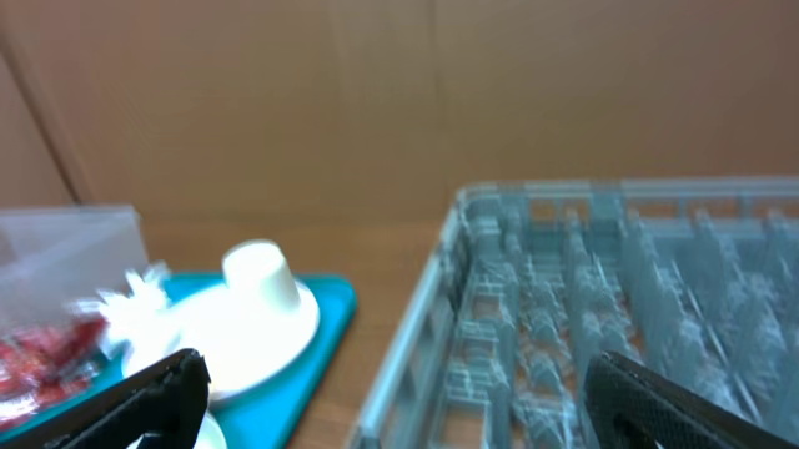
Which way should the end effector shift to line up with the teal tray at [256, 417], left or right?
left
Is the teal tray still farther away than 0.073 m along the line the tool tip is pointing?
yes
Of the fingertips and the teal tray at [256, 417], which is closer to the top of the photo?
the fingertips
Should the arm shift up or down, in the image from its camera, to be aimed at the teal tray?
down
